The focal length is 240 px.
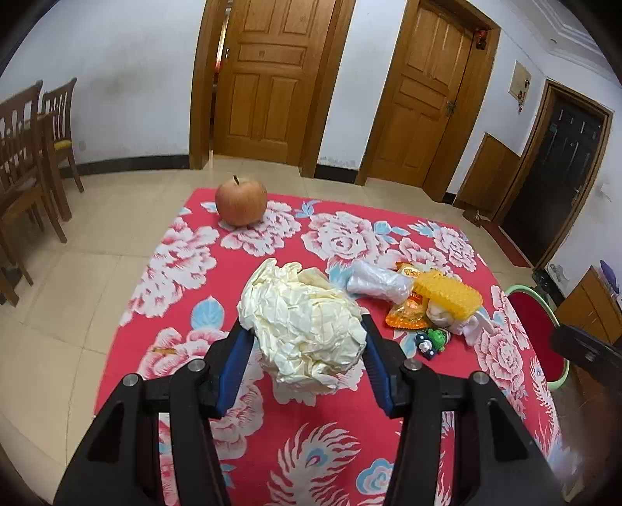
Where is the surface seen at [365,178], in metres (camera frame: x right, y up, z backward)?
(0.483, 0.659, -1.892)

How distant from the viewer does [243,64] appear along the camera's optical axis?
1.356m

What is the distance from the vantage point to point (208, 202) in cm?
34.8

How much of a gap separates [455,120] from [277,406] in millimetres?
2507

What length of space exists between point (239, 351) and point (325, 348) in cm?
3.6

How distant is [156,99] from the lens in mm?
1164

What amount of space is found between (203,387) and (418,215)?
1960 mm

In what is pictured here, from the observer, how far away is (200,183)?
148.1 cm

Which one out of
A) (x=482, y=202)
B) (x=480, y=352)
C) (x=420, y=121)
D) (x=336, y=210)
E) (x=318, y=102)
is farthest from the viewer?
(x=482, y=202)

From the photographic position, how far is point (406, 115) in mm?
1706

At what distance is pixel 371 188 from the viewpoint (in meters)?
1.918

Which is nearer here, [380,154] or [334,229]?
[334,229]

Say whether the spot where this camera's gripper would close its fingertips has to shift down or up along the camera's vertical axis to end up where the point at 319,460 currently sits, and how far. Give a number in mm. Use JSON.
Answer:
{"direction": "down", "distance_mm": 114}

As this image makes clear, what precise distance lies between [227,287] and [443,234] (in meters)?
0.407

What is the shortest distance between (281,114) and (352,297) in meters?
1.841

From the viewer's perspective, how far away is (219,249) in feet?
0.903

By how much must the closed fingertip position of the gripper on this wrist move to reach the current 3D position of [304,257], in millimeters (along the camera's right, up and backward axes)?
(-4, 34, -162)

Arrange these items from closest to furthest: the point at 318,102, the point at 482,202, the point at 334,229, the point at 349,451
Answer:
the point at 349,451
the point at 334,229
the point at 318,102
the point at 482,202

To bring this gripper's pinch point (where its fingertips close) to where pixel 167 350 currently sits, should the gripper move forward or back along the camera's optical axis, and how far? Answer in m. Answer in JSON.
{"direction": "forward", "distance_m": 0.038}

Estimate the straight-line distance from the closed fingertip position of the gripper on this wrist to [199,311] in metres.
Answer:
0.130

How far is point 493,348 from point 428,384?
0.909ft

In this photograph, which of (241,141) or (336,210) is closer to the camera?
(336,210)

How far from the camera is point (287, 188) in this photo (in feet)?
5.286

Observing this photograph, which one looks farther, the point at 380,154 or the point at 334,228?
the point at 380,154

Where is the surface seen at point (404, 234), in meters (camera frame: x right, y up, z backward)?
(0.163, 0.039, -0.383)

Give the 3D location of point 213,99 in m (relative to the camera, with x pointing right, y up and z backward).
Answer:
(-0.793, 1.330, -1.573)

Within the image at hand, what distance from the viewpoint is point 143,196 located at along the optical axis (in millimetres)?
1263
